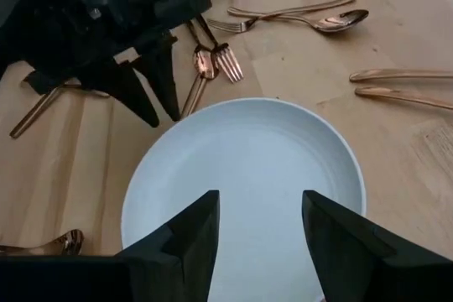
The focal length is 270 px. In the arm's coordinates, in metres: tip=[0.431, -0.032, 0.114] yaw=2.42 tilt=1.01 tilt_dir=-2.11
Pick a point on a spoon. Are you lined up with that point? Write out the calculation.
Spoon: at (337, 23)
Where the gripper would land if lowered vertically: (293, 265)
Gap right in the picture ≈ 0.086 m
Gap up in the picture ≈ 0.267 m
Picture right, in the arm's axes = (cos(yaw), sin(yaw)) = (cos(2.42), sin(2.42)) = (-0.751, 0.661)
Picture up, in the arm's axes = (-sin(yaw), cos(yaw)) = (-0.661, -0.751)
Move = gap right × picture right + gap up × picture up = 0.086 × (-0.751, 0.661) + 0.267 × (-0.661, -0.751) = (-0.241, -0.144) m
Target = tip + move = (0.431, -0.032) + (-0.241, -0.144) = (0.190, -0.176) m
Length of the move = √((-0.241)² + (-0.144)²) = 0.281 m
Lined up (within 0.02 m)? 0.281 ≥ 0.02, so no
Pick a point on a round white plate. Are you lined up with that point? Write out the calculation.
Round white plate: at (255, 149)
Where the gripper would land if lowered vertically: (293, 265)
Gap right in the picture ≈ -0.023 m
Gap up in the picture ≈ 0.105 m
Picture right, in the arm's axes = (cos(yaw), sin(yaw)) = (cos(2.42), sin(2.42)) = (-0.751, 0.661)
Picture up, in the arm's axes = (-sin(yaw), cos(yaw)) = (-0.661, -0.751)
Move = gap right × picture right + gap up × picture up = -0.023 × (-0.751, 0.661) + 0.105 × (-0.661, -0.751) = (-0.052, -0.094) m
Target = tip + move = (0.431, -0.032) + (-0.052, -0.094) = (0.379, -0.126) m
Length of the move = √((-0.052)² + (-0.094)²) = 0.107 m
Lined up (within 0.02 m)? 0.107 ≥ 0.02, so no
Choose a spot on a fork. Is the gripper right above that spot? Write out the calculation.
Fork: at (236, 28)
Where the gripper would land if lowered vertically: (293, 265)
Gap right in the picture ≈ -0.040 m
Gap up in the picture ≈ 0.321 m
Picture right, in the arm's axes = (cos(yaw), sin(yaw)) = (cos(2.42), sin(2.42)) = (-0.751, 0.661)
Picture up, in the arm's axes = (-sin(yaw), cos(yaw)) = (-0.661, -0.751)
Move = gap right × picture right + gap up × picture up = -0.040 × (-0.751, 0.661) + 0.321 × (-0.661, -0.751) = (-0.182, -0.268) m
Target = tip + move = (0.431, -0.032) + (-0.182, -0.268) = (0.249, -0.300) m
Length of the move = √((-0.182)² + (-0.268)²) = 0.324 m
Lined up (within 0.02 m)? 0.324 ≥ 0.02, so no
